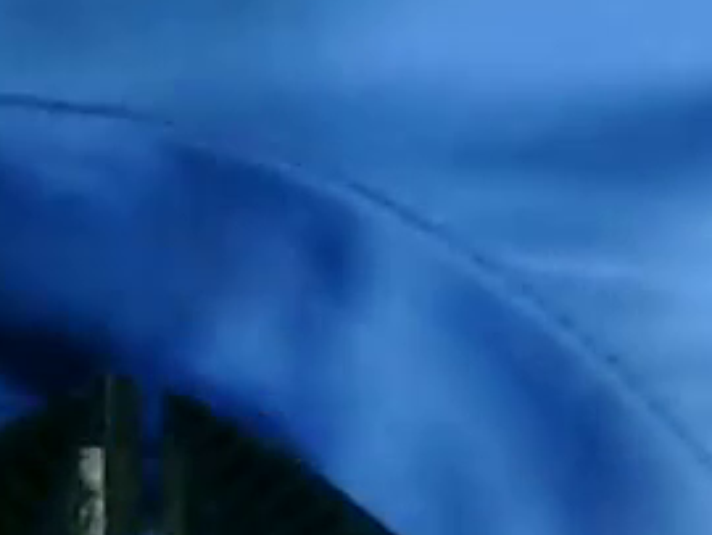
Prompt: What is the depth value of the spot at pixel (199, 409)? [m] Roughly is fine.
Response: 0.13 m.

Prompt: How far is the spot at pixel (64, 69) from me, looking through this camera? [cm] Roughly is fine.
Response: 11 cm.

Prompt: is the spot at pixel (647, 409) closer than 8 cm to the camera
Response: Nope.

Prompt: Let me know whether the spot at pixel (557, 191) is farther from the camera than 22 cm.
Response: Nope.

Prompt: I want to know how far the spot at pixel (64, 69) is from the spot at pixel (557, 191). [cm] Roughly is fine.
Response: 5 cm.

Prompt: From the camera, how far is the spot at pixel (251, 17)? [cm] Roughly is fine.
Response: 11 cm.

